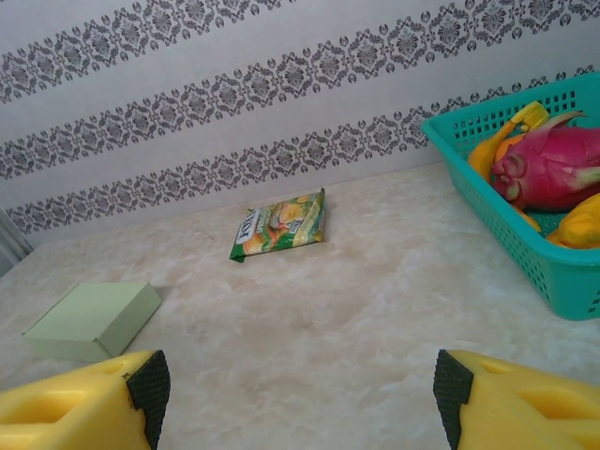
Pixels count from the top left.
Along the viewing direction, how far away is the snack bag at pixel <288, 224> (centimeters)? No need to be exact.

roughly 55 centimeters

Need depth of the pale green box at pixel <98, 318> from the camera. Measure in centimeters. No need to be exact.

roughly 47 centimeters

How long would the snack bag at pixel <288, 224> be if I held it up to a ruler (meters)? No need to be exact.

roughly 0.14 meters

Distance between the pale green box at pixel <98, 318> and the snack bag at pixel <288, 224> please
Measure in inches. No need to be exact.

roughly 11 inches

